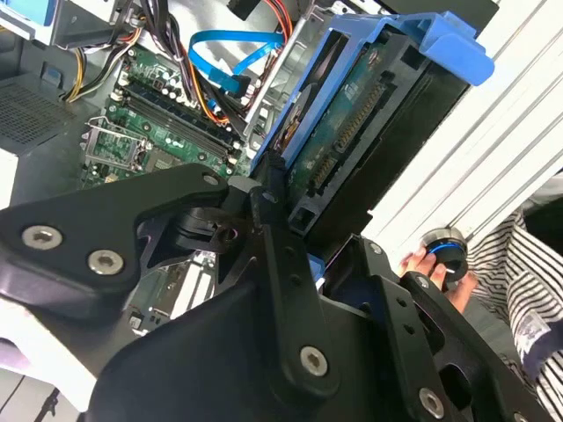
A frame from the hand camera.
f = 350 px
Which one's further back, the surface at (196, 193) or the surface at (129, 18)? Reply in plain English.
Looking at the surface at (196, 193) and the surface at (129, 18), the one further back is the surface at (129, 18).

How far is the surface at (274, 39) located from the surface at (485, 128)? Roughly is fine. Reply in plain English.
The surface at (274, 39) and the surface at (485, 128) are 0.30 m apart.

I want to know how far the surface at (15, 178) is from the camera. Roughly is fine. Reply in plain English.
Measured from the camera, the surface at (15, 178) is 0.31 m away.

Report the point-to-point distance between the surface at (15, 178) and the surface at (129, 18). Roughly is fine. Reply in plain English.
From the surface at (15, 178) to the surface at (129, 18) it is 0.18 m.

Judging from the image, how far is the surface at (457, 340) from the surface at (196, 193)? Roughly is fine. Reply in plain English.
A straight line from the surface at (457, 340) to the surface at (196, 193) would be 0.08 m long.

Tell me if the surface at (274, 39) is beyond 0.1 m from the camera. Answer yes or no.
yes

